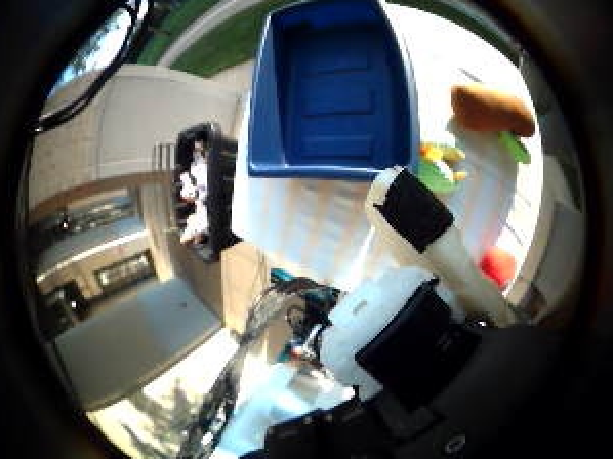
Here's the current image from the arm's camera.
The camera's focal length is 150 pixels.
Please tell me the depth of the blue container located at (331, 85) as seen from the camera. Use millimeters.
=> 214
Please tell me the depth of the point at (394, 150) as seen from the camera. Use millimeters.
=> 209
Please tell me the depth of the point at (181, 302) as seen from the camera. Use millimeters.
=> 2685
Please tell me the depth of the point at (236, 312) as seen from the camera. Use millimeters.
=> 2175
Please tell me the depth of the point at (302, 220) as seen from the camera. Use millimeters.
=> 323
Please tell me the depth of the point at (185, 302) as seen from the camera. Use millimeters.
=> 2735
